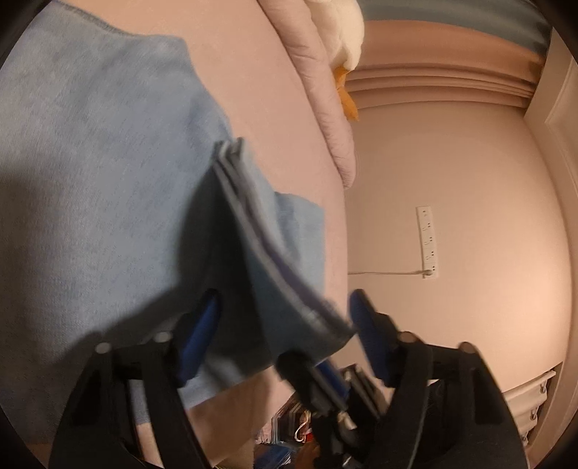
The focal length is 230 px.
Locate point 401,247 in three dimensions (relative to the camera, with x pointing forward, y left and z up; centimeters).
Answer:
(110.4, -61.6, -7.4)

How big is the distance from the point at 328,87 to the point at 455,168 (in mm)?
1094

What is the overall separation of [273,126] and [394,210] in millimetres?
1067

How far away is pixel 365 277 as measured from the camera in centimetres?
114.0

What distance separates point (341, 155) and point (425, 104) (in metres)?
1.197

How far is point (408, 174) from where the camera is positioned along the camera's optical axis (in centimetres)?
118.1

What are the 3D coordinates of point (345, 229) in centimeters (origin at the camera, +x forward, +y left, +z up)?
(80.9, -20.8, 1.9)

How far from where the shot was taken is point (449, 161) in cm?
108.8

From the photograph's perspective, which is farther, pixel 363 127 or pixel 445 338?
pixel 363 127

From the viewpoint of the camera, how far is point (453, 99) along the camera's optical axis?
106.4 centimetres

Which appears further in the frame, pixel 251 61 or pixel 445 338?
pixel 445 338

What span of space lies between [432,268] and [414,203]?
1.258 ft

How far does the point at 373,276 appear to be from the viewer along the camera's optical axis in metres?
1.124

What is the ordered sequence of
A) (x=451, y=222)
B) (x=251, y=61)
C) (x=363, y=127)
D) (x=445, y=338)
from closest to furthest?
(x=251, y=61) < (x=445, y=338) < (x=451, y=222) < (x=363, y=127)

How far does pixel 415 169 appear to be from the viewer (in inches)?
46.07

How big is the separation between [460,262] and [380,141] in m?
0.909

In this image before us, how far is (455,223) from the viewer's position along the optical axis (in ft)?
3.305

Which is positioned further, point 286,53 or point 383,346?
point 286,53

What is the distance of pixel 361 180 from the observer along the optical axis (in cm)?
128.5

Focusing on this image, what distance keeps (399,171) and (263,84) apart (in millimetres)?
1186

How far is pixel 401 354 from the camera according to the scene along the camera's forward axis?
70 mm

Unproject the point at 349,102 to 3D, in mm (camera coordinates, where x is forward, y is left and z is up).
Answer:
(706, -224, 496)

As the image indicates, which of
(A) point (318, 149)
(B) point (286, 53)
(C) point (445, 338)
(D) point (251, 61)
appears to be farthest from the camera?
(C) point (445, 338)
